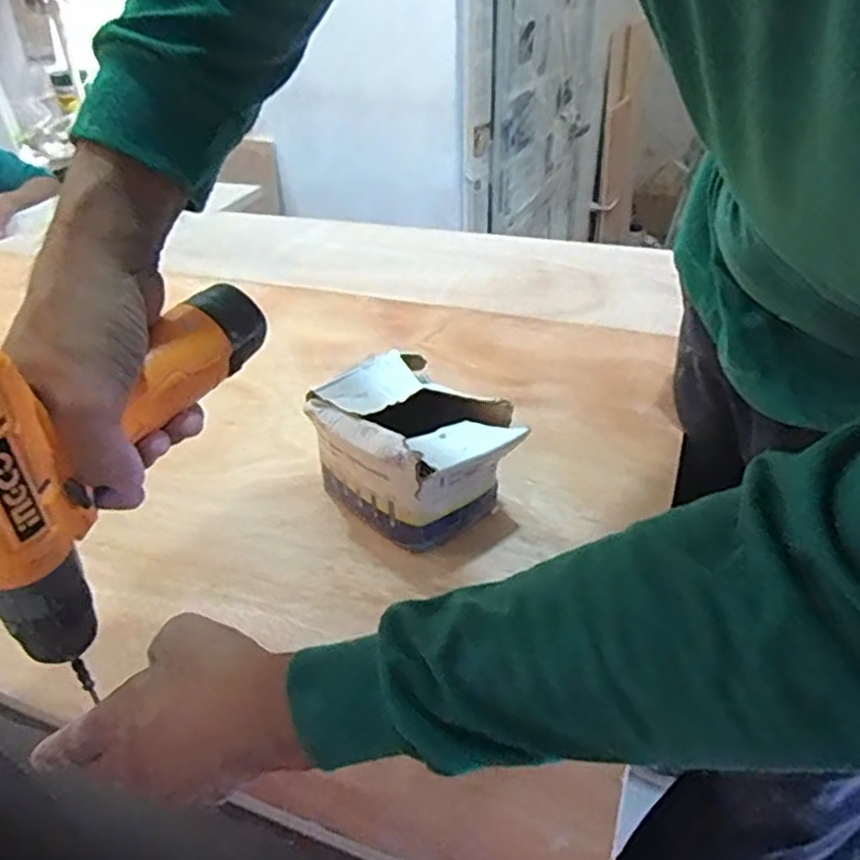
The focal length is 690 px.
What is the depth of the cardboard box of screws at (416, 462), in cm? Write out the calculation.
Edges: (306, 394), (497, 496)
Real size ≈ 17.2 cm
Size in pixels = sqrt((497 - 306)^2 + (496 - 394)^2) = 217 px
Depth = focal length * real size / size in pixels = 690 * 17.2 / 217 = 54.7 cm
